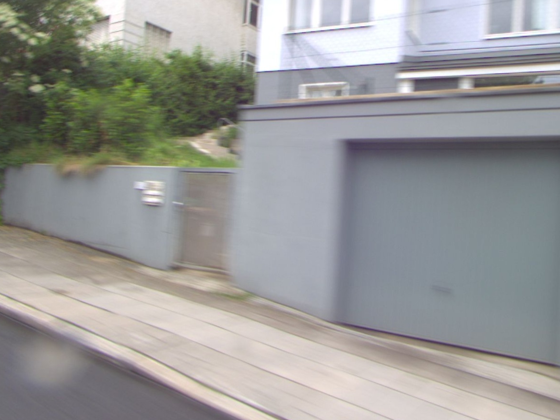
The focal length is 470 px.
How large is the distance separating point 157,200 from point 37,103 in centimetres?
460

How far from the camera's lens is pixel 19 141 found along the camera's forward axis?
10145mm

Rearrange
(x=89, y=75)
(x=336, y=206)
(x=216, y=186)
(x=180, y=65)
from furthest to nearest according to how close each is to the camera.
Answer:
1. (x=180, y=65)
2. (x=89, y=75)
3. (x=216, y=186)
4. (x=336, y=206)

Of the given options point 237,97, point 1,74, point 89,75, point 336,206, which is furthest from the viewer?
point 237,97

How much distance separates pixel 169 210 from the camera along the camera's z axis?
7424mm

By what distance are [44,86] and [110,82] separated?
1.40 m

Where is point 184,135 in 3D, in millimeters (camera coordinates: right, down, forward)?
(-2797, -2143, 14519)

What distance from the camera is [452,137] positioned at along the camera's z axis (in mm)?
4901

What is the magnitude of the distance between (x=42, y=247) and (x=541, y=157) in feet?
25.0

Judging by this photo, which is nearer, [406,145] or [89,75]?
[406,145]

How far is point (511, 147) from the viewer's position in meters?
4.77

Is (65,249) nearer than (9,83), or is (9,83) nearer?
(65,249)

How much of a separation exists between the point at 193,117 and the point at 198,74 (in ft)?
5.06

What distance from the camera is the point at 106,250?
8293 mm

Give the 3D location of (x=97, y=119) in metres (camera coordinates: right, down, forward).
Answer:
(-3.37, -1.64, 9.29)

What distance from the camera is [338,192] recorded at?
18.8 feet

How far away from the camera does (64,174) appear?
8.90 metres

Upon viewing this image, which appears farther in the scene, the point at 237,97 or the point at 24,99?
the point at 237,97

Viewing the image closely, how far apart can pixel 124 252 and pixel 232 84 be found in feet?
32.3

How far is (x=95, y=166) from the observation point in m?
8.46

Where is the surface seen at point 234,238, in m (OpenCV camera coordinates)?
(-0.60, 0.38, 6.68)

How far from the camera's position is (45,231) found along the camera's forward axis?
30.6 feet

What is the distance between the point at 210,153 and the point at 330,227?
21.4 feet
